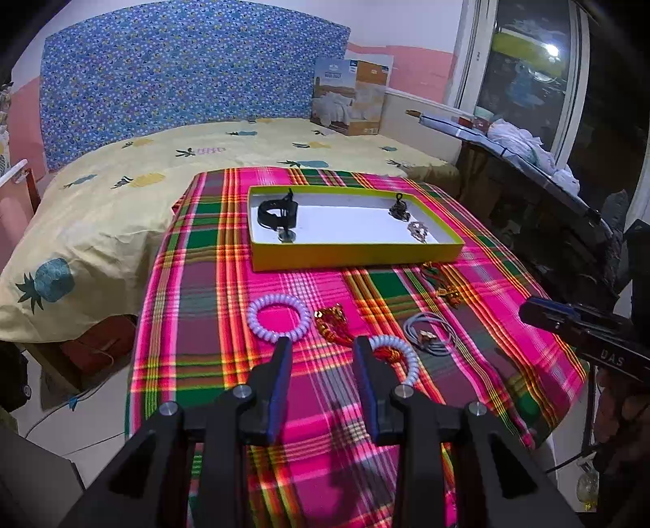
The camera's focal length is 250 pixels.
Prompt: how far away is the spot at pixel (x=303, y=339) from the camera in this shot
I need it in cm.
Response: 19.8 centimeters

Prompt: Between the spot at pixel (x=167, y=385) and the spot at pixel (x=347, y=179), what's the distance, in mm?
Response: 474 millimeters

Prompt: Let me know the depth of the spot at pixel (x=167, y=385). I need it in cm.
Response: 14.2 centimeters

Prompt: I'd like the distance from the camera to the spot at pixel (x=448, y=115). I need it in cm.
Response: 107.4 centimeters

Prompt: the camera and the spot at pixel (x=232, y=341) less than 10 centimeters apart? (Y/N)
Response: N

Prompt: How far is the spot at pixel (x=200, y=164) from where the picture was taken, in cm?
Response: 66.8 centimeters

